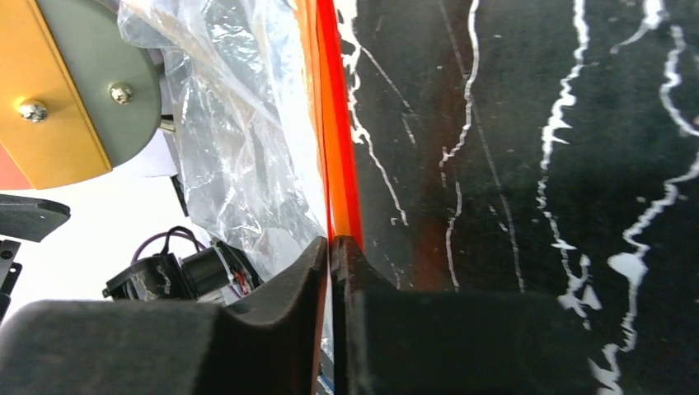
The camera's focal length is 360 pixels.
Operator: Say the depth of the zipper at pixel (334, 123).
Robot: approximately 11.4 centimetres
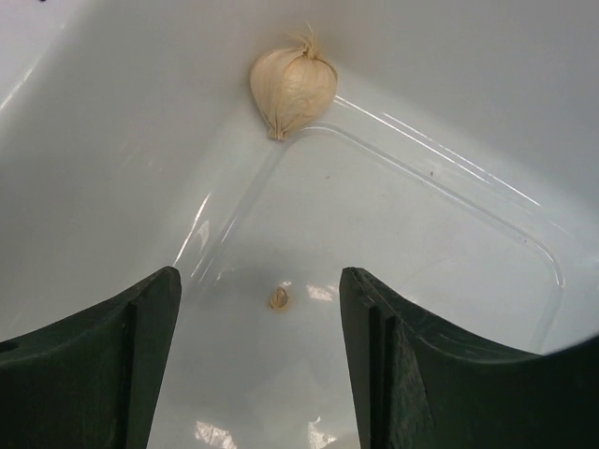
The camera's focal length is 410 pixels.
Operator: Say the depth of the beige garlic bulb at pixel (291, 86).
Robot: approximately 21.8 centimetres
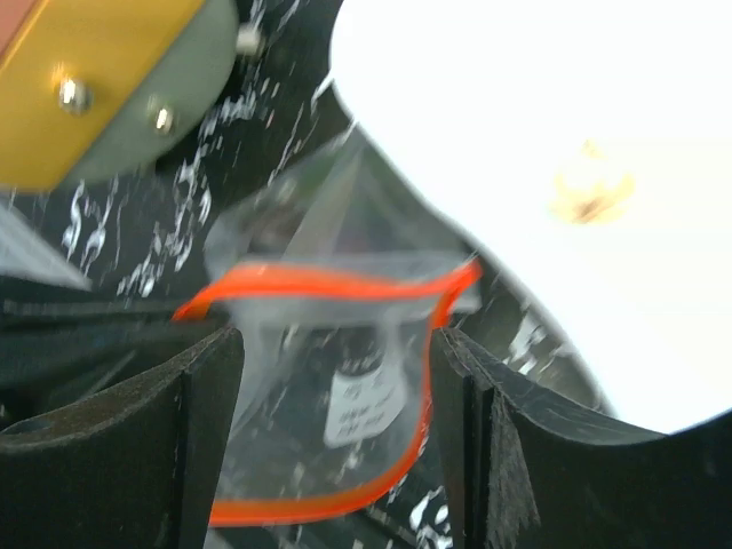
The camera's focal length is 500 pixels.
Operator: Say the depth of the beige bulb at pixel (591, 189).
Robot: approximately 27.2 centimetres
